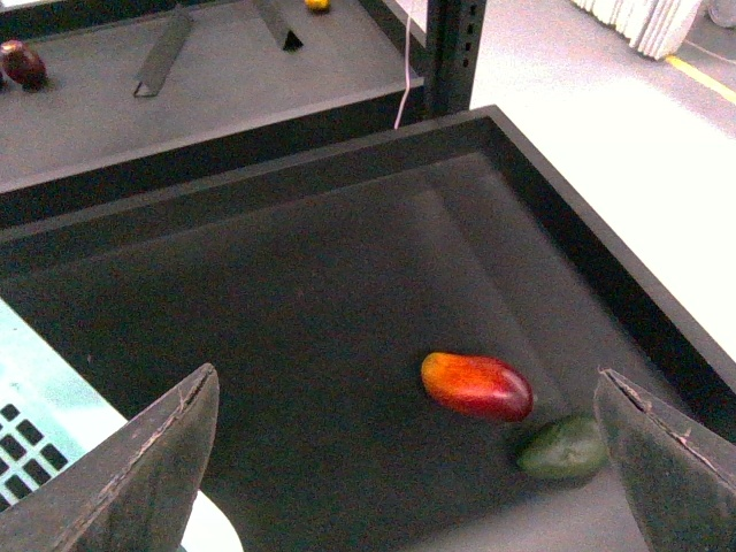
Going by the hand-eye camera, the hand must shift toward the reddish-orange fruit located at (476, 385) down.
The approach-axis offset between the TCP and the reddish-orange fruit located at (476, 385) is 291 millimetres.
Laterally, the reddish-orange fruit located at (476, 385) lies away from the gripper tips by 107 millimetres to the right.
